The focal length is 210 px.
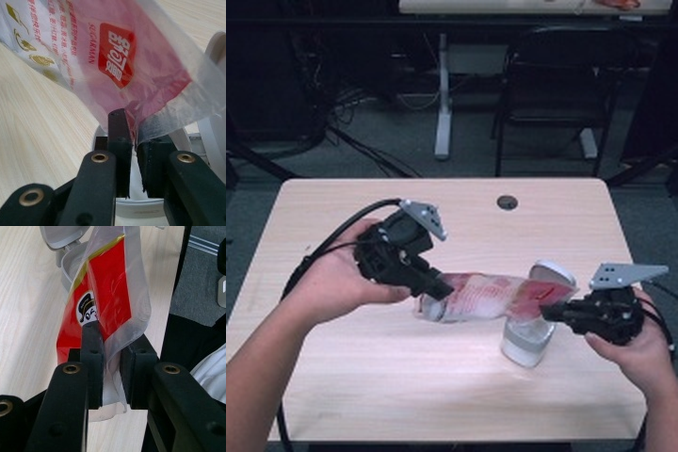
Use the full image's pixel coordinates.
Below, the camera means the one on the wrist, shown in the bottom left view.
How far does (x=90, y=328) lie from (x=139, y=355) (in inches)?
1.61

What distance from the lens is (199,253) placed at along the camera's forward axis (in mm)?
1250

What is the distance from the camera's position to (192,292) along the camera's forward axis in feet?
3.832

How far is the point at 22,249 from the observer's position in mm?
372

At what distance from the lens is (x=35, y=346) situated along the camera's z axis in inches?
13.12

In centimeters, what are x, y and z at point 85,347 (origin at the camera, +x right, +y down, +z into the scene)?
(-1.2, 0.4, 9.0)

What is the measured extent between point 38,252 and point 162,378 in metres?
0.387

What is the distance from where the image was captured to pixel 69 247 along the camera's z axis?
0.900ft

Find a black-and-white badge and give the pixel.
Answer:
(86,307)

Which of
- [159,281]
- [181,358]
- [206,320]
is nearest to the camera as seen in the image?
[159,281]

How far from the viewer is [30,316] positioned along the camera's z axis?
1.128 feet

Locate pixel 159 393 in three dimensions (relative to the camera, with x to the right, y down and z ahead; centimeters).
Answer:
(1.7, 1.9, 7.5)

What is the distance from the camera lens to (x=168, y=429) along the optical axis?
0.075m

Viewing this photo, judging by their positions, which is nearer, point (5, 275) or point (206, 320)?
point (5, 275)

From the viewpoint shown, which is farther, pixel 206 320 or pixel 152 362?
pixel 206 320

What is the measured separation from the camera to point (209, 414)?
0.190 feet

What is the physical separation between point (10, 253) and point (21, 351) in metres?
0.189

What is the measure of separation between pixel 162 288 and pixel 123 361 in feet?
1.113
